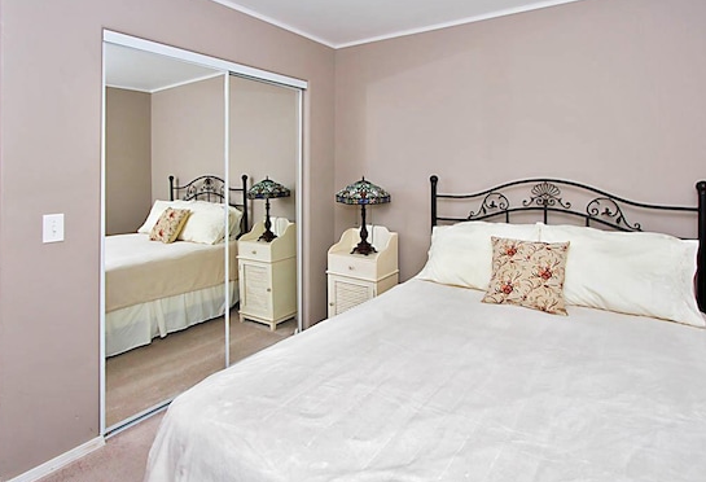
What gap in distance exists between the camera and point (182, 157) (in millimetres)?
2735

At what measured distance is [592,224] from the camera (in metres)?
2.77

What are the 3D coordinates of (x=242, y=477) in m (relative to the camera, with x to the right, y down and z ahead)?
(-0.28, 0.60, 1.17)

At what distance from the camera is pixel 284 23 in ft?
10.6

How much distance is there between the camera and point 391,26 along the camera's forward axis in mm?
3272

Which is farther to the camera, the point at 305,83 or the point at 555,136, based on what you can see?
the point at 305,83

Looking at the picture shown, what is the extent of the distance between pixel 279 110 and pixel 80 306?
1851 mm

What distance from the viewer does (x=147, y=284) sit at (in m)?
2.62

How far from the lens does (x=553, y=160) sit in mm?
2852

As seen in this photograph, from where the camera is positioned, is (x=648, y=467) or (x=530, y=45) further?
(x=530, y=45)

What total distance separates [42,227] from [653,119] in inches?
124

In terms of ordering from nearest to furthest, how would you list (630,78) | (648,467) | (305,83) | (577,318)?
(648,467) → (577,318) → (630,78) → (305,83)

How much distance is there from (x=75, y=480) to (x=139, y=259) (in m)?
1.07

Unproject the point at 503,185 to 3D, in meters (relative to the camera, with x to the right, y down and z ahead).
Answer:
(1.00, -0.37, 3.02)

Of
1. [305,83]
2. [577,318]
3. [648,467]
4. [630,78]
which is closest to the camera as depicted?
[648,467]

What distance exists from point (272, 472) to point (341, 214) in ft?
9.42

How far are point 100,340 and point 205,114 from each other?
55.3 inches

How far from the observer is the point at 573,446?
1.17 meters

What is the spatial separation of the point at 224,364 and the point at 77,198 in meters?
1.45

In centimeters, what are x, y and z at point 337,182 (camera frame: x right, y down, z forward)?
(-13, -50, 385)

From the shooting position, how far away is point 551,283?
233 centimetres

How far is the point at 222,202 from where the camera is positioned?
2.92 meters

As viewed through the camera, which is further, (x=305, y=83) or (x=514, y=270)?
(x=305, y=83)
